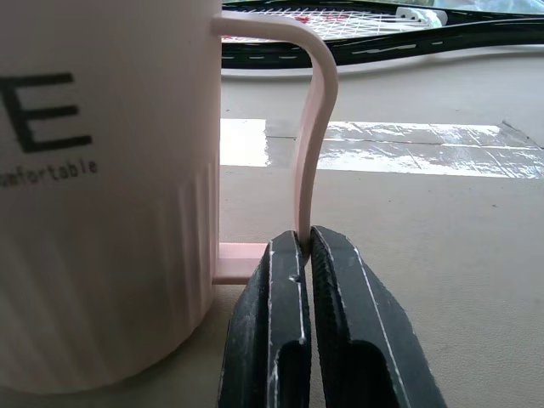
Q: Compute the norm of the vector from the spot at pixel (93,369) to the spot at pixel (14,299). Answer in centimeters. Format: JSON
A: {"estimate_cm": 2.9}
Q: The spot at pixel (519,121) and the spot at pixel (131,372): which is further from the camera? Format: JSON
A: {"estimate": "spot at pixel (519,121)"}
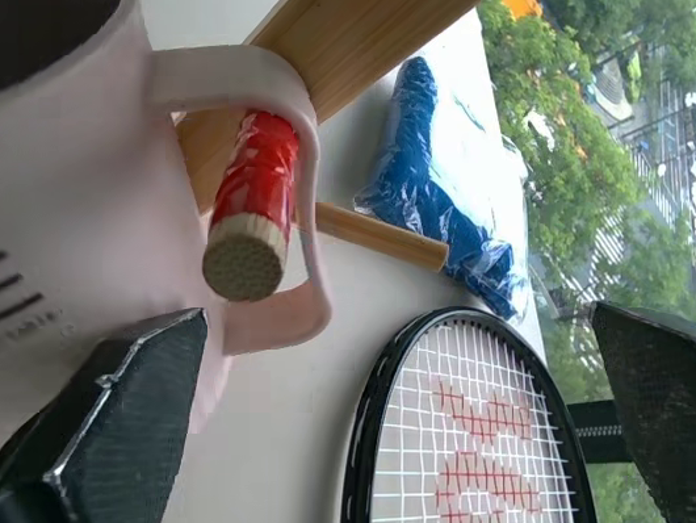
Q: Compute the norm of the vector from the spot at pixel (515,409) to the spot at pixel (112,254). Answer in centimeters. Format: JSON
A: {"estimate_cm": 34.1}
Q: The spot at pixel (317,430) and the spot at pixel (515,409): which is further from the camera? Format: JSON
A: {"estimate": "spot at pixel (515,409)"}
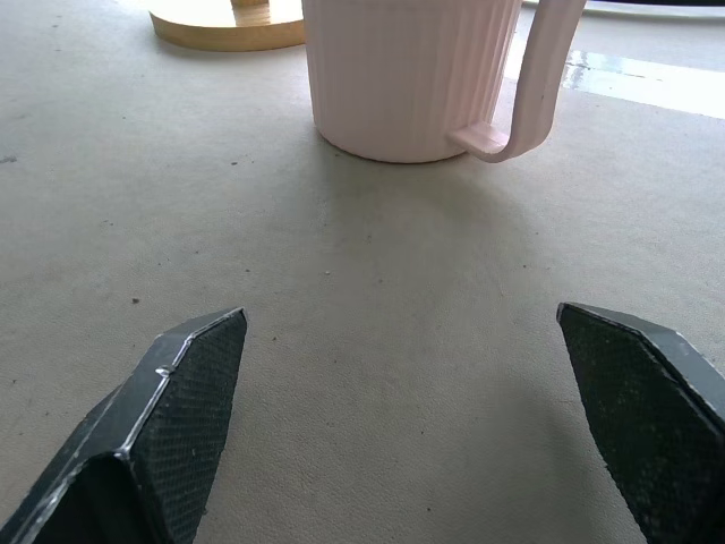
Q: Compute the norm of the vector from the spot at pixel (189,359) to the spot at pixel (219,102). Answer in centimeters. Format: JSON
A: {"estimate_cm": 18.3}
Q: The spot at pixel (219,102) and the spot at pixel (274,270): which is further from the camera? Format: JSON
A: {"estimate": "spot at pixel (219,102)"}
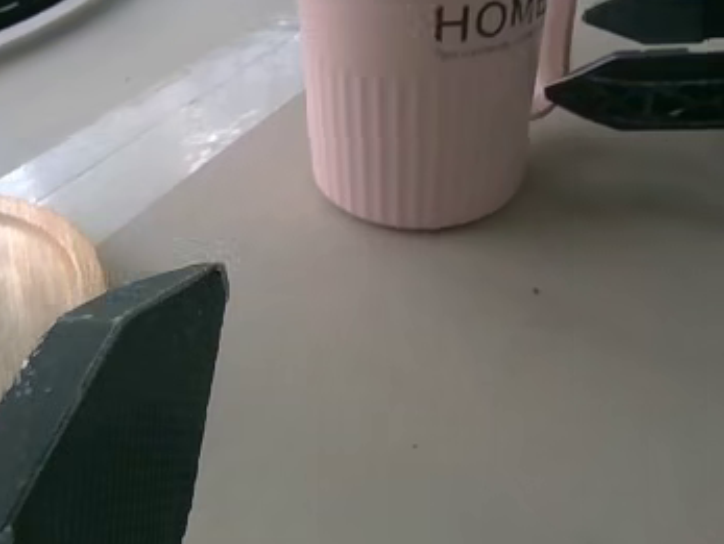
Q: Compute the norm of the vector from the spot at pixel (606,440) to the spot at pixel (316,267). Answer in centimeters. Format: JSON
A: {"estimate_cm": 10.2}
Q: The spot at pixel (522,5) and the spot at pixel (155,369): which is further from the camera? Format: JSON
A: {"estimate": "spot at pixel (522,5)"}
